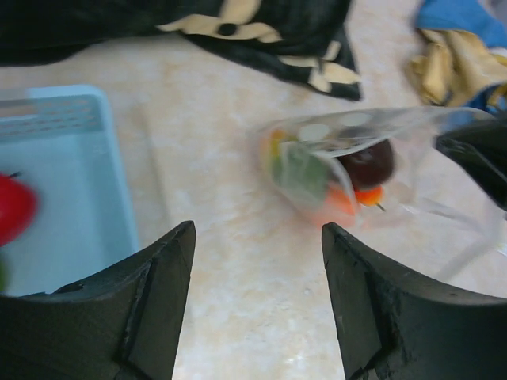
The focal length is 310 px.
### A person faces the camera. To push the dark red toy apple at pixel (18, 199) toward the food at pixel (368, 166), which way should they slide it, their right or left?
left

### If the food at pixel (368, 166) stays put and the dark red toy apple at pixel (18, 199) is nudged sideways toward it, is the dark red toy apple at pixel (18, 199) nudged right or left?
right

